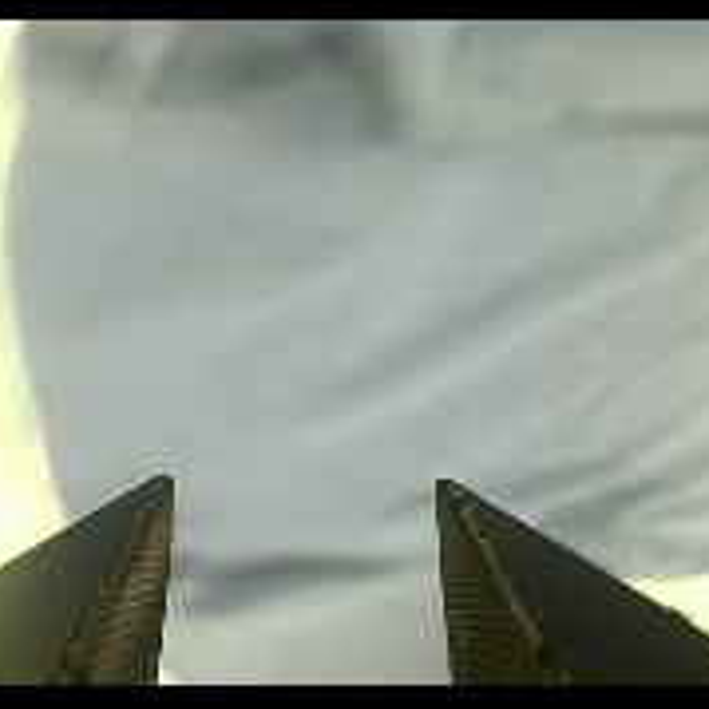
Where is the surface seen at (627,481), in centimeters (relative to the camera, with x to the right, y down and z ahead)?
(11.0, 5.1, 38.7)

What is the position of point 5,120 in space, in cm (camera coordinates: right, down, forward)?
(-7.4, -5.0, 20.1)

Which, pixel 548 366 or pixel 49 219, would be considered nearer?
pixel 49 219

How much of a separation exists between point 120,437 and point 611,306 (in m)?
0.17

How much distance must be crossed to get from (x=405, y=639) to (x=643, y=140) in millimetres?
216

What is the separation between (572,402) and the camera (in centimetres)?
34.2

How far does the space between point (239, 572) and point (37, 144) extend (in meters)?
0.17

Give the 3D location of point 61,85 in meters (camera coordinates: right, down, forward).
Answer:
(-0.062, -0.057, 0.201)

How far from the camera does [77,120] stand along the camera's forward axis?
20.8 centimetres

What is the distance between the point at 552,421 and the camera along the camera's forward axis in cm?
34.4

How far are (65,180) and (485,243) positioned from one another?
12.3 centimetres

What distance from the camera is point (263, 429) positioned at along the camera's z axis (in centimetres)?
28.5

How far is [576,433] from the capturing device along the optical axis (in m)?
0.35

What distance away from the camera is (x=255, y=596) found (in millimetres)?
328

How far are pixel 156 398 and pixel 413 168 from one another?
9.4 centimetres

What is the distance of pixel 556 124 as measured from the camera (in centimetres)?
26.5

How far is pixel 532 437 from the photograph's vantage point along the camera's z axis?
1.128ft

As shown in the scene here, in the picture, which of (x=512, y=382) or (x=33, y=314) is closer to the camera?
(x=33, y=314)

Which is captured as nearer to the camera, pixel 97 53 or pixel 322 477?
pixel 97 53

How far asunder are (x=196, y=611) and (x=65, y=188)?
0.537 ft

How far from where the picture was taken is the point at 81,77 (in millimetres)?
202
